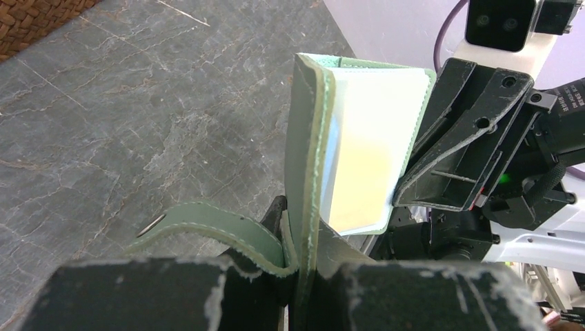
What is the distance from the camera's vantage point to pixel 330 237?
0.093m

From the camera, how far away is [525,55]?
8.24 inches

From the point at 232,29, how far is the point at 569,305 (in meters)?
1.522

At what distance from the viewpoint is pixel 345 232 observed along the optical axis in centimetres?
17.5

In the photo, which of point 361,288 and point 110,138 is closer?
point 361,288

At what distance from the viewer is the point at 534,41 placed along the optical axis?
20.8cm

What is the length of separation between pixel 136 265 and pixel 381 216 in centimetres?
16.3

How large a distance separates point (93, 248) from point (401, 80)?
240 millimetres

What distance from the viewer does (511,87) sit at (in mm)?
193

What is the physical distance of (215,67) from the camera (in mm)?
361

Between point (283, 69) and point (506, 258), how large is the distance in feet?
1.312

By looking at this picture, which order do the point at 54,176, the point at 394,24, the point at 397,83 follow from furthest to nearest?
the point at 394,24
the point at 54,176
the point at 397,83

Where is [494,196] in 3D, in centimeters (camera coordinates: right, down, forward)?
(19.8, 3.1, 29.8)

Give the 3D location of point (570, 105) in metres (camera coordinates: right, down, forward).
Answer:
(0.219, -0.048, 0.236)

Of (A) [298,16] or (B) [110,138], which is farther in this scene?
(A) [298,16]

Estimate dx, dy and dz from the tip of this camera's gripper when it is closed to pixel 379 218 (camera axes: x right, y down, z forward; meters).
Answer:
(0.052, 0.013, 0.032)

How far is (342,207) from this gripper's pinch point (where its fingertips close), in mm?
33

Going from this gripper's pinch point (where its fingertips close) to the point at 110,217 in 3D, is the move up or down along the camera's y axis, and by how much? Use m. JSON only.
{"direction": "down", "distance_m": 0.022}

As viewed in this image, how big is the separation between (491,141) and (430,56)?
0.473m

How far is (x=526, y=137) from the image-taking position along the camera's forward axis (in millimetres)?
262

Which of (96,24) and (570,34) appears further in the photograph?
(570,34)

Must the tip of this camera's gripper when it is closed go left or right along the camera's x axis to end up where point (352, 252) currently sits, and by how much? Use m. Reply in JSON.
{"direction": "right", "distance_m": 0.017}

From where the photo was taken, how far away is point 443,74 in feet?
0.719

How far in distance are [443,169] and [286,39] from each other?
14.54 inches

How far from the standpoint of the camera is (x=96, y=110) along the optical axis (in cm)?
25.3

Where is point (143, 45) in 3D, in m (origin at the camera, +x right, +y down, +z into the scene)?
(-0.158, -0.124, 0.303)

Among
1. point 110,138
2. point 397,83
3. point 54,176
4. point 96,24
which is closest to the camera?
point 397,83
